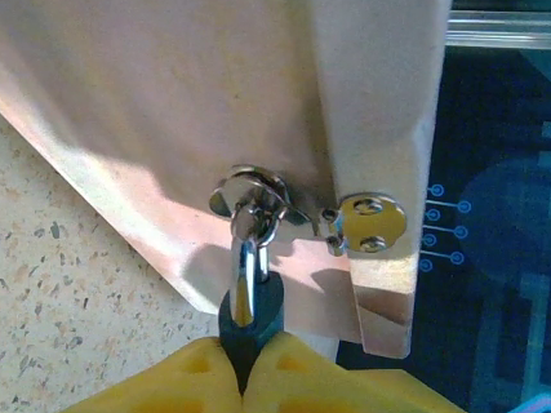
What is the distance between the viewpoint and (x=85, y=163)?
115 mm

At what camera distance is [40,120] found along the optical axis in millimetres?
102

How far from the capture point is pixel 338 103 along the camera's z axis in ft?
0.23

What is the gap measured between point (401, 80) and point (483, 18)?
0.79 meters

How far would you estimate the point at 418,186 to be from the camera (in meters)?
0.08

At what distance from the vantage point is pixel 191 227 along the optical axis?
0.429ft

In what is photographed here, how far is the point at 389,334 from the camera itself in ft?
0.49

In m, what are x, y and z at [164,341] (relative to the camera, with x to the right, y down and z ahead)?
(-0.046, 0.055, 0.206)

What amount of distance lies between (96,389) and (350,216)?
0.388ft

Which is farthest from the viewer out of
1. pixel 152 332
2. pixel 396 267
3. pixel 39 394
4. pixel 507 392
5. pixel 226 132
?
pixel 507 392

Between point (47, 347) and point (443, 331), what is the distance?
64.7 cm

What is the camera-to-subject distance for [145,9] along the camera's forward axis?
67 millimetres

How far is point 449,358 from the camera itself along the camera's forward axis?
2.274 ft

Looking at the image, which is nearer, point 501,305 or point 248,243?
point 248,243

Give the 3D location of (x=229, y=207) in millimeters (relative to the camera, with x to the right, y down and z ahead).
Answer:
(-9, 0, 101)

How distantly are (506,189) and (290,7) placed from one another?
0.74 m

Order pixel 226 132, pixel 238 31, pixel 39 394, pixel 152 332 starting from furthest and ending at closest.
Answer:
pixel 152 332 > pixel 39 394 > pixel 226 132 > pixel 238 31

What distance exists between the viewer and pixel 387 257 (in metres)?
0.11

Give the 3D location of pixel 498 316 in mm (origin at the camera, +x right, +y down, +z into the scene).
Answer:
(293, 145, 690)

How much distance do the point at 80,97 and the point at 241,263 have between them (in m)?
0.04

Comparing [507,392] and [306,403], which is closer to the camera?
[306,403]

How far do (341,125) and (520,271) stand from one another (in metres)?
0.70
